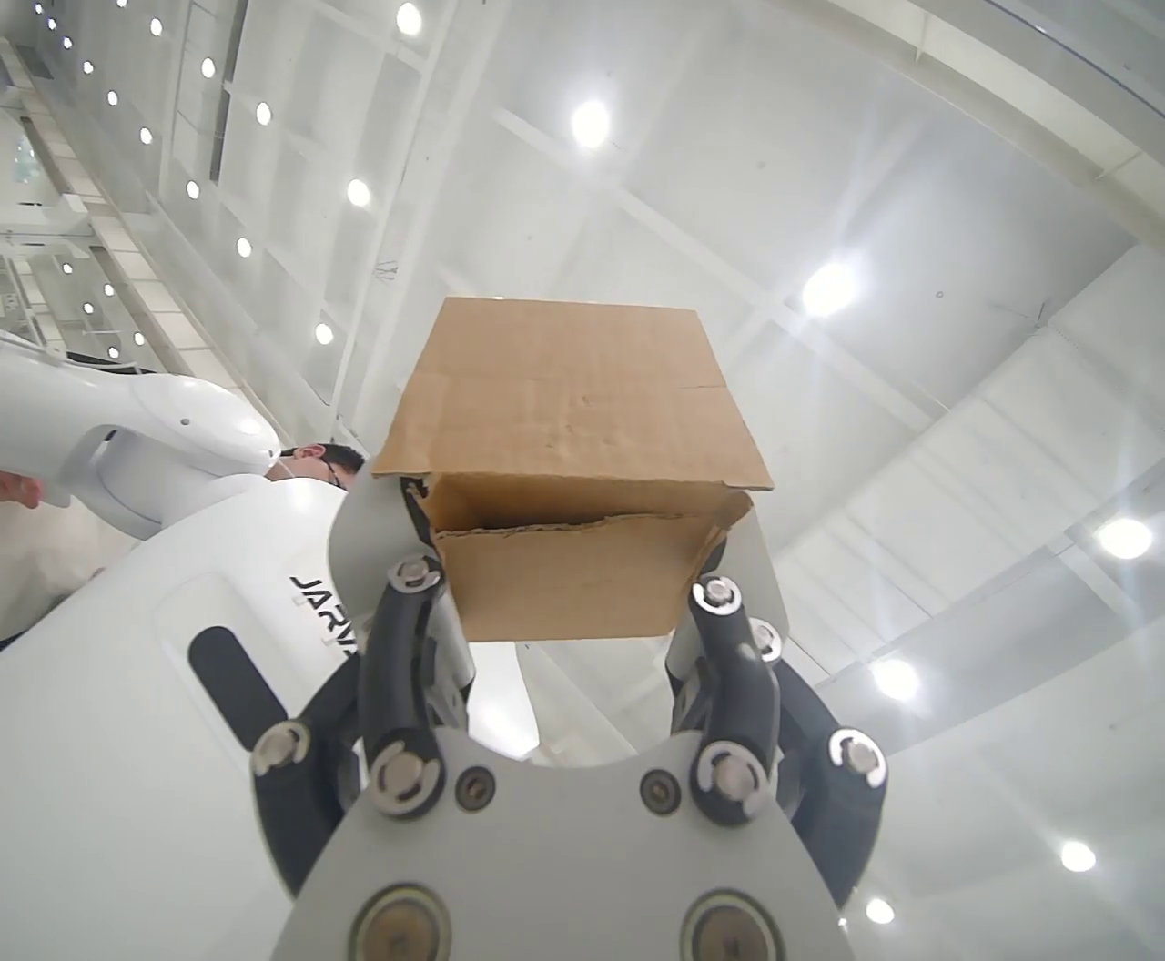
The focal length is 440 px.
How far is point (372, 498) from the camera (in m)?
0.10
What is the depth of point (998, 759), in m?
2.29
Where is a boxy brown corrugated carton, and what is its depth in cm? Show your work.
Location: (584, 449)
Opposite edges: (373, 465), (771, 482)
Apparent size = √((771 - 373)² + (482 - 465)²) = 398 px
Physical size ≈ 8.7 cm
Distance from the camera = focal length × physical size / apparent size = 440 × 8.7 / 398 = 9.6 cm
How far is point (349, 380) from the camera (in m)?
4.93
